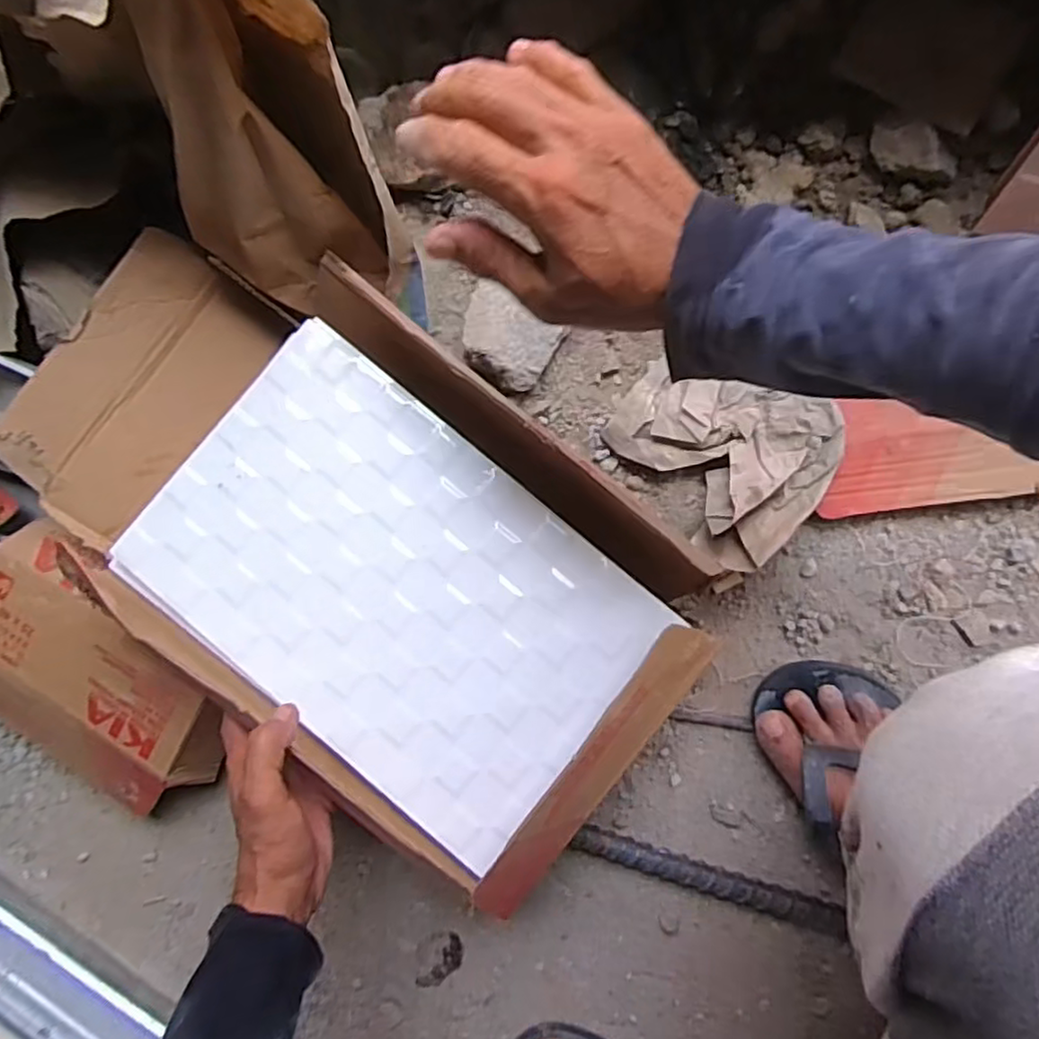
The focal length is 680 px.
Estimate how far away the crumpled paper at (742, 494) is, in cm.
54.5
